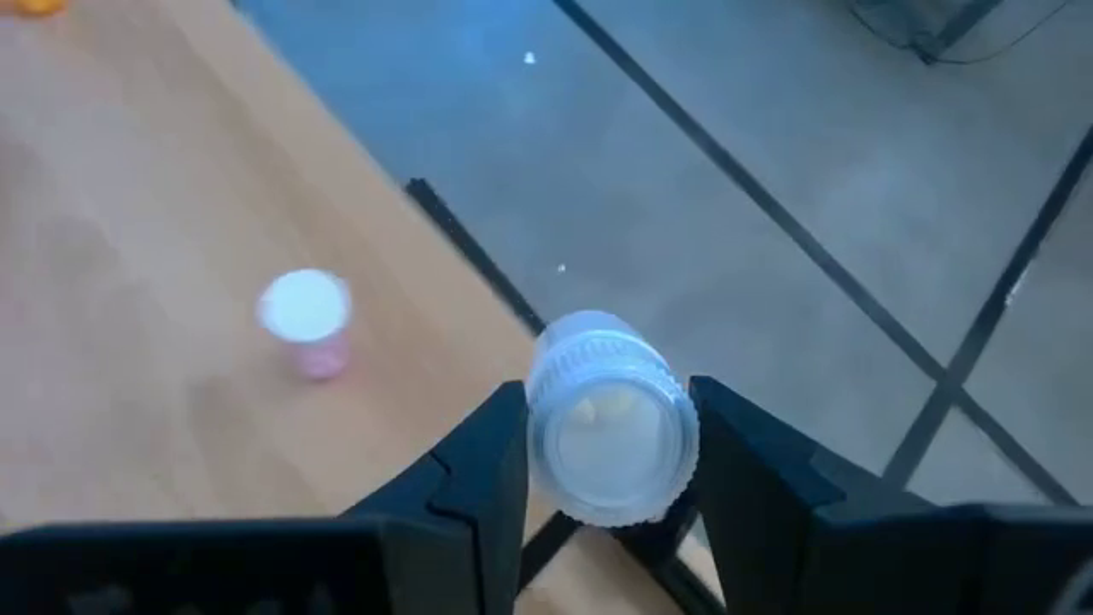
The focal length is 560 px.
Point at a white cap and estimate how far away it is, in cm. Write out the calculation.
Position in the image: (304, 304)
Opposite edges: (258, 305), (350, 305)
Size in the image = 350 - 258 = 92 px
Real size: about 2.9 cm
Depth = focal length * real size / size in the image = 560 * 2.9 / 92 = 17.7 cm
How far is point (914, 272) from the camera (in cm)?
181.7
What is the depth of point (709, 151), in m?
1.749
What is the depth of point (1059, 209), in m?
2.197
